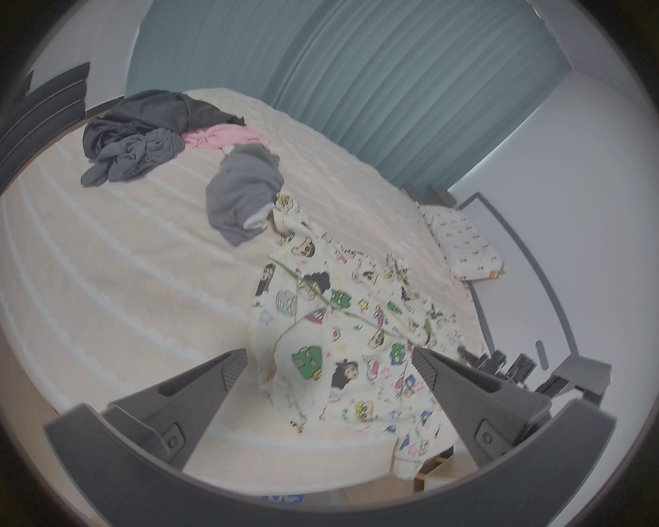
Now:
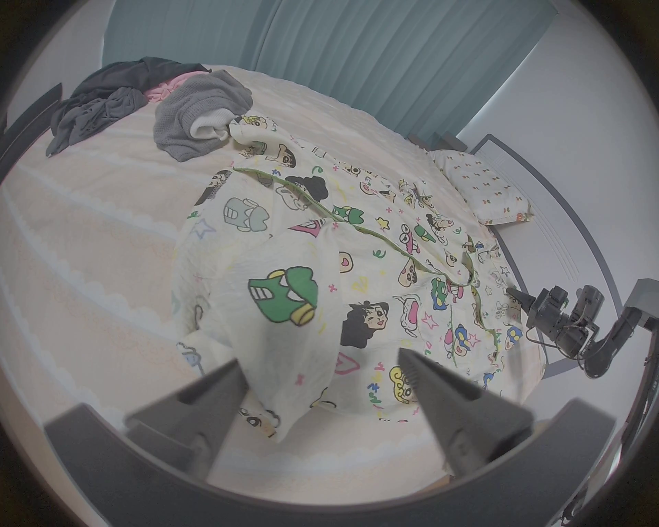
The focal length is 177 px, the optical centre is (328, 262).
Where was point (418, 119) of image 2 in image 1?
[415, 171]
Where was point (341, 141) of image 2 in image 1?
[347, 215]
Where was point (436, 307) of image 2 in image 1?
[393, 363]
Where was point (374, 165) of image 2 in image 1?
[369, 239]
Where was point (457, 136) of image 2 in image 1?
[449, 190]
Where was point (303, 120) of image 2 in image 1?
[319, 192]
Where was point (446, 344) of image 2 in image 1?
[396, 388]
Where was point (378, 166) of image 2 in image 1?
[373, 241]
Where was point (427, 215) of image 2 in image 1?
[401, 288]
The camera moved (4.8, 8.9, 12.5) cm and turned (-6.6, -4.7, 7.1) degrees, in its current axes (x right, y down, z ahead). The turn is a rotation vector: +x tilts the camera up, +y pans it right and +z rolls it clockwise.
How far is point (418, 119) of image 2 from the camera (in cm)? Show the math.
In image 1: (415, 171)
Lens distortion: too large to triangulate
Depth ≈ 112.9 cm
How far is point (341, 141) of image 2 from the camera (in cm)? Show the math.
In image 1: (347, 215)
Lens distortion: too large to triangulate
Depth ≈ 39.4 cm
